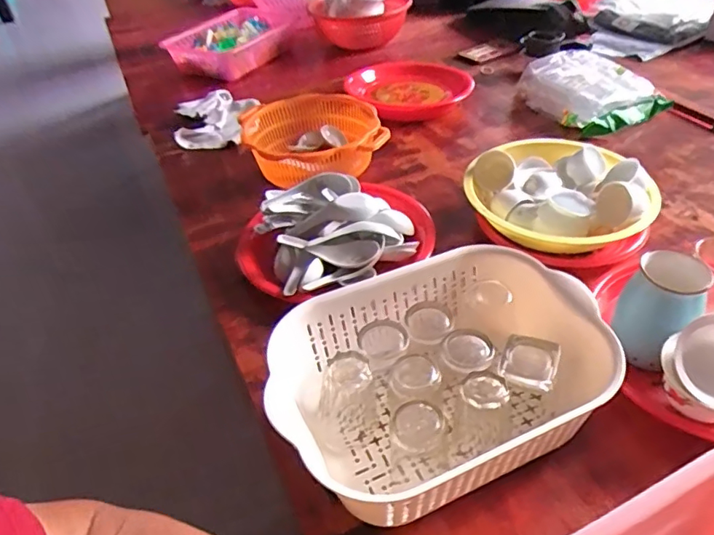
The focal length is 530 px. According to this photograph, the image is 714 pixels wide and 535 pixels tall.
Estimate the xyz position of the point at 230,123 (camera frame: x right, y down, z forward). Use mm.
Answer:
(-250, -287, 1082)

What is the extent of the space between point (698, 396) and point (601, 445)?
98 millimetres

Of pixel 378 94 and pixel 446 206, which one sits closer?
pixel 446 206

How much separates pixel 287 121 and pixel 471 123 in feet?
1.188

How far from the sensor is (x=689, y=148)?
875 millimetres

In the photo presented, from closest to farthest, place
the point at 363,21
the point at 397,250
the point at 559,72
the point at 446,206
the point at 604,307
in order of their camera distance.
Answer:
the point at 604,307 → the point at 397,250 → the point at 446,206 → the point at 559,72 → the point at 363,21

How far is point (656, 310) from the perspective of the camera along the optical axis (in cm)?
50.0

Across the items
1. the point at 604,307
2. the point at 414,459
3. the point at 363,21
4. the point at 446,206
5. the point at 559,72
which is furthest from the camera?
the point at 363,21

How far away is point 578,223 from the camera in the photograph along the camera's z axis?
0.660m

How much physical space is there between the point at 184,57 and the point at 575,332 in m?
1.151

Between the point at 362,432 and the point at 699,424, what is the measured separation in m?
0.318

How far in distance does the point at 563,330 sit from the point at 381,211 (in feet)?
0.986

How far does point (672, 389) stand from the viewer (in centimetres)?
46.7

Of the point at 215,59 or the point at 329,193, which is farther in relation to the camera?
the point at 215,59

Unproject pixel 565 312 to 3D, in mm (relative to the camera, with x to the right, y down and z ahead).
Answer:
(204, 44, 504)

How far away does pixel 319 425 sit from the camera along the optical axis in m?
0.525

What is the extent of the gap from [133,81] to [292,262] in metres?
1.045

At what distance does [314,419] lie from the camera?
531mm

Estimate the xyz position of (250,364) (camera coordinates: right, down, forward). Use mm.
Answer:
(-121, 111, 618)

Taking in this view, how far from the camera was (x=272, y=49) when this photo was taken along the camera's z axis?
1307 millimetres

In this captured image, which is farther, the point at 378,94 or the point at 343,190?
the point at 378,94

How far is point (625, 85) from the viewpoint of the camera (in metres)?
0.971

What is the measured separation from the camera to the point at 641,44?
1.218m
